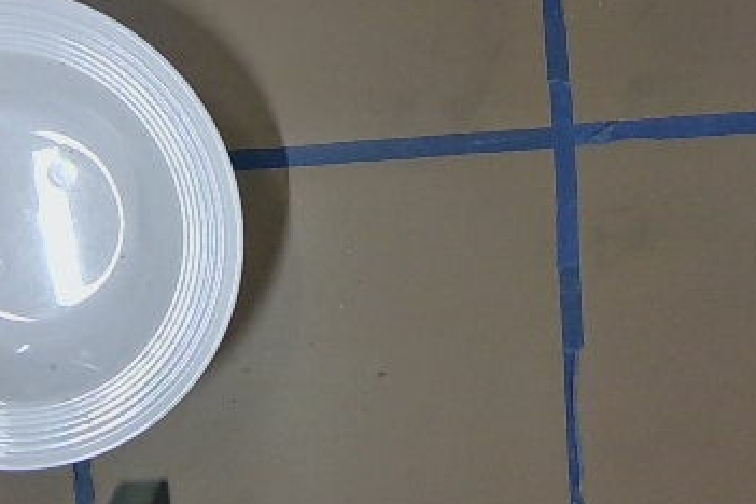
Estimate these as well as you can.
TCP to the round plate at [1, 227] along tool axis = 32 cm
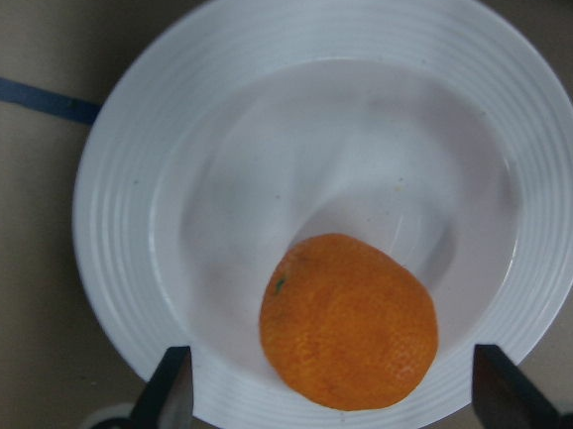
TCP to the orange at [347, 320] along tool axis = 5 cm
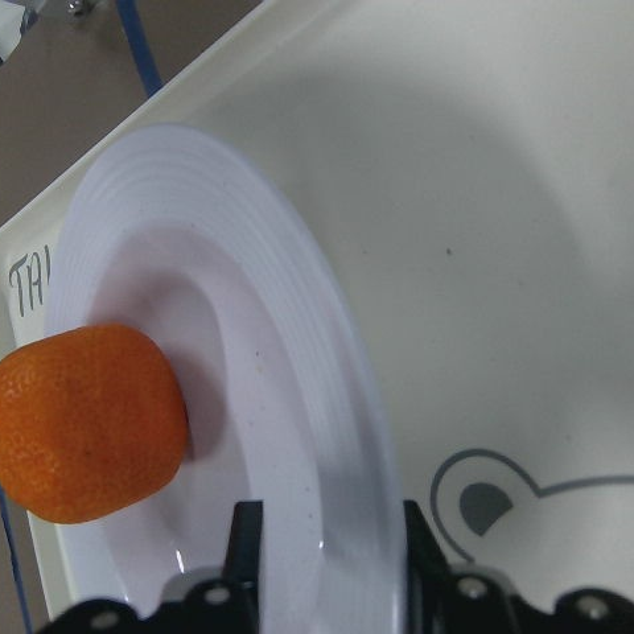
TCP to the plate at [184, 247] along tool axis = 6 cm
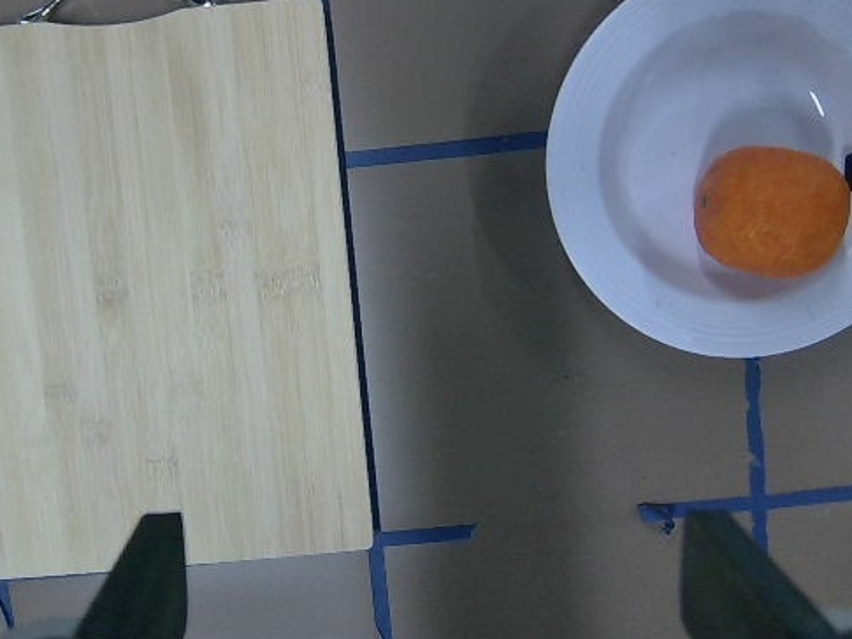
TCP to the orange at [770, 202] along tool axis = 27 cm
